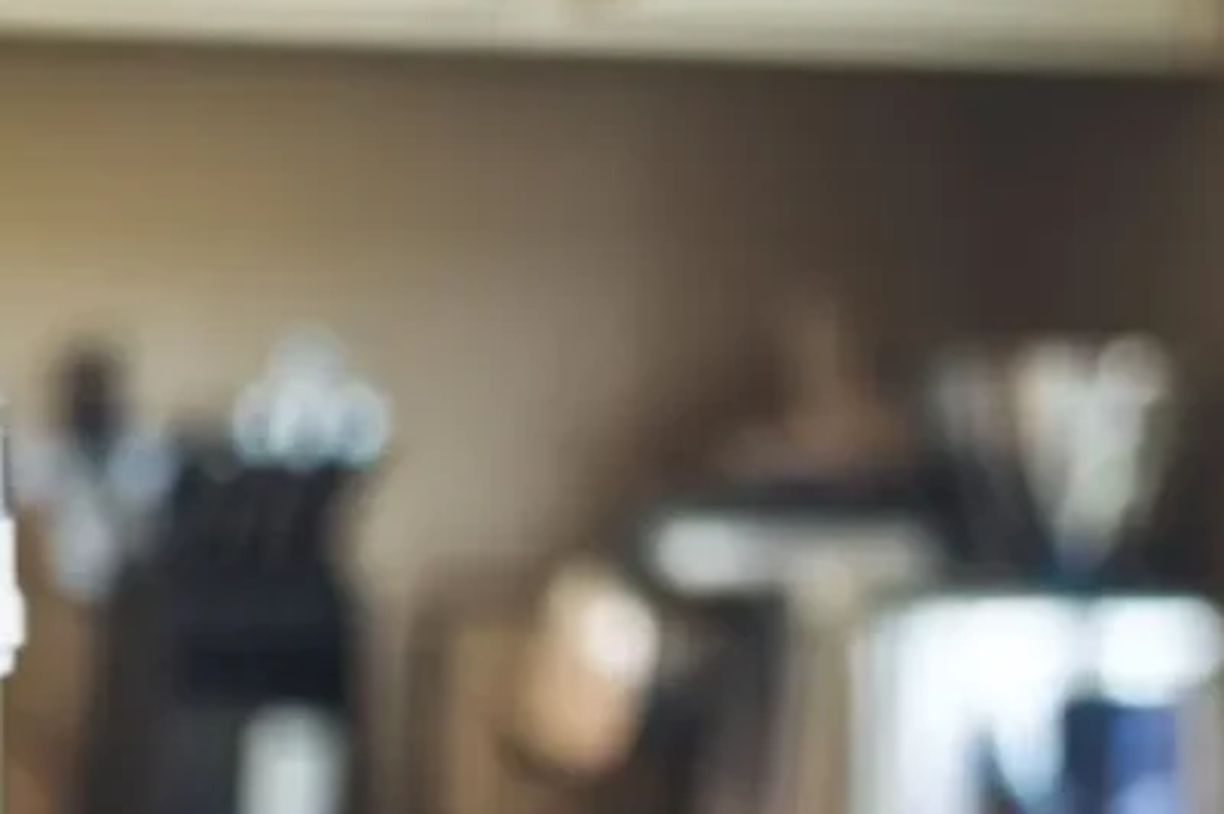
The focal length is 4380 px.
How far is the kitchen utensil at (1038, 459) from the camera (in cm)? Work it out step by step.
Edge pixels: (922, 414), (1187, 414)
Physical size ≈ 18.1 cm
Size in pixels = 1187 − 922 = 265 px
Distance from the camera = focal length × physical size ÷ size in pixels = 4380 × 18.1 ÷ 265 = 299.2 cm
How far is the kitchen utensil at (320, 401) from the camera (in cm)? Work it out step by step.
Edge pixels: (227, 415), (394, 415)
Physical size ≈ 11.9 cm
Size in pixels = 394 − 227 = 167 px
Distance from the camera = focal length × physical size ÷ size in pixels = 4380 × 11.9 ÷ 167 = 312.1 cm
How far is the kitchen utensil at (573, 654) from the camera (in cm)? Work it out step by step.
Edge pixels: (583, 556), (583, 781)
Physical size ≈ 15.4 cm
Size in pixels = 781 − 556 = 225 px
Distance from the camera = focal length × physical size ÷ size in pixels = 4380 × 15.4 ÷ 225 = 299.8 cm
